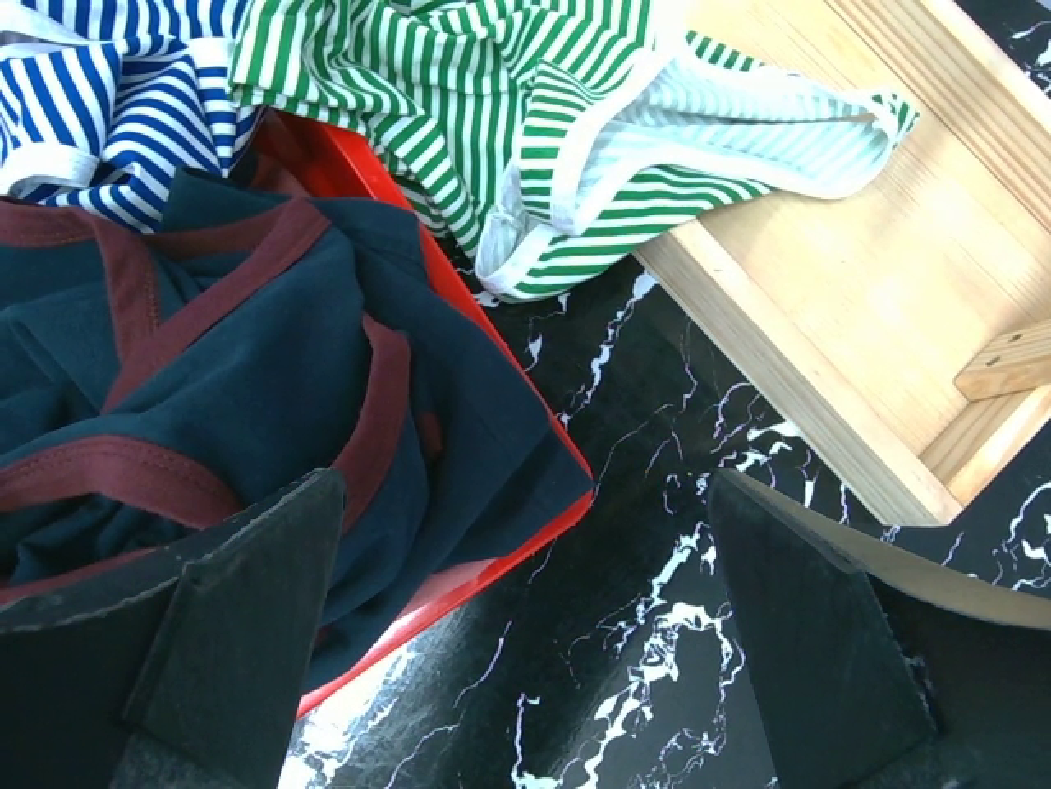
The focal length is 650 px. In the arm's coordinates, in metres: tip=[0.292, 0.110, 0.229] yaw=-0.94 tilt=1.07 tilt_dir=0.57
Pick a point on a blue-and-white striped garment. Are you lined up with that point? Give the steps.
Blue-and-white striped garment: at (115, 99)
Where the gripper would land if lowered straight down: (501, 504)
Error right in the image ≈ -0.163 m
Error up in the image ≈ 0.169 m
Image right, in the arm's axes = (cos(yaw), sin(yaw)) = (cos(-0.94), sin(-0.94)) = (0.590, -0.808)
Image up, in the arm's axes = (-sin(yaw), cos(yaw)) = (0.808, 0.590)
Move = error right · image right + error up · image up = -0.163 · (0.590, -0.808) + 0.169 · (0.808, 0.590) = (0.040, 0.231) m
New position = tip + move = (0.292, 0.110) + (0.040, 0.231) = (0.332, 0.341) m
Distance to move = √(0.040² + 0.231²) = 0.234 m
Lined up (within 0.02 m)? 0.234 ≥ 0.02, so no
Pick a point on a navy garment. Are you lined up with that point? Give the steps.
Navy garment: at (235, 352)
Where the gripper would land if lowered straight down: (501, 504)
Error right in the image ≈ -0.086 m
Error up in the image ≈ 0.044 m
Image right, in the arm's axes = (cos(yaw), sin(yaw)) = (cos(-0.94), sin(-0.94)) = (0.590, -0.808)
Image up, in the arm's axes = (-sin(yaw), cos(yaw)) = (0.808, 0.590)
Move = error right · image right + error up · image up = -0.086 · (0.590, -0.808) + 0.044 · (0.808, 0.590) = (-0.015, 0.095) m
New position = tip + move = (0.292, 0.110) + (-0.015, 0.095) = (0.277, 0.205) m
Distance to move = √((-0.015)² + 0.095²) = 0.096 m
Lined up (within 0.02 m)? 0.096 ≥ 0.02, so no
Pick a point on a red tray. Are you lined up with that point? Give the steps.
Red tray: at (330, 160)
Where the gripper would land if lowered straight down: (501, 504)
Error right in the image ≈ -0.083 m
Error up in the image ≈ 0.168 m
Image right, in the arm's axes = (cos(yaw), sin(yaw)) = (cos(-0.94), sin(-0.94)) = (0.590, -0.808)
Image up, in the arm's axes = (-sin(yaw), cos(yaw)) = (0.808, 0.590)
Move = error right · image right + error up · image up = -0.083 · (0.590, -0.808) + 0.168 · (0.808, 0.590) = (0.087, 0.166) m
New position = tip + move = (0.292, 0.110) + (0.087, 0.166) = (0.379, 0.276) m
Distance to move = √(0.087² + 0.166²) = 0.187 m
Lined up (within 0.02 m)? 0.187 ≥ 0.02, so no
